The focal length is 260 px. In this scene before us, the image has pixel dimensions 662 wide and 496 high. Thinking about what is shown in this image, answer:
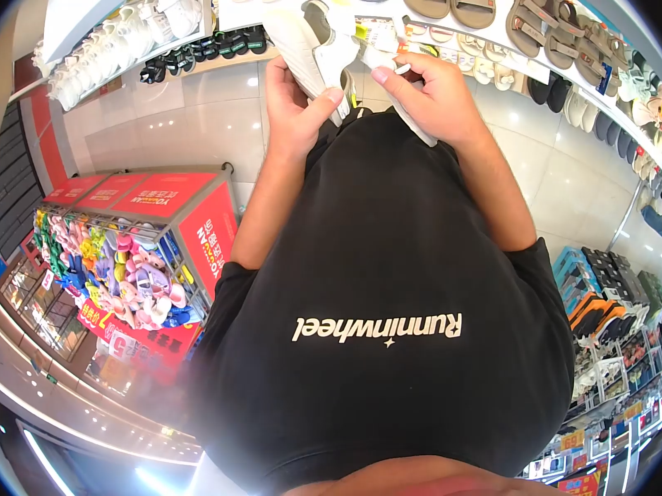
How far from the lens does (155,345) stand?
1412 millimetres

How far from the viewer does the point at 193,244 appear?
1291mm

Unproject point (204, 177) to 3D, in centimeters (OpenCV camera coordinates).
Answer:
(-80.3, -45.5, 144.0)

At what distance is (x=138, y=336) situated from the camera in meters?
1.39

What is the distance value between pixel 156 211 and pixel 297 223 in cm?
129.5

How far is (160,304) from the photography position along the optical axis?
118.7 cm

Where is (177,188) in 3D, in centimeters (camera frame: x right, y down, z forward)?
(-93.6, -36.6, 132.5)

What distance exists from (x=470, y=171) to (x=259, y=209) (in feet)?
0.87

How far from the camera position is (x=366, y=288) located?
0.18 metres

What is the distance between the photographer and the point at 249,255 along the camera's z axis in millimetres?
354

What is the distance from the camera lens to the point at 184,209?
118.8 cm

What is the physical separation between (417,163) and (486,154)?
8.4 cm

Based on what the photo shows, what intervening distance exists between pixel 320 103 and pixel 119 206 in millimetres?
1735

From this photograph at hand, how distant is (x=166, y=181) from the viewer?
142.7cm

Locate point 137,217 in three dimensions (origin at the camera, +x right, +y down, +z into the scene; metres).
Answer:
(-1.096, -0.174, 1.128)

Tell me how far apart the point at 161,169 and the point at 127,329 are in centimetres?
127.2

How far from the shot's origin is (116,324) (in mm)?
1389

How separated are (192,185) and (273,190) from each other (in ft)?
4.32
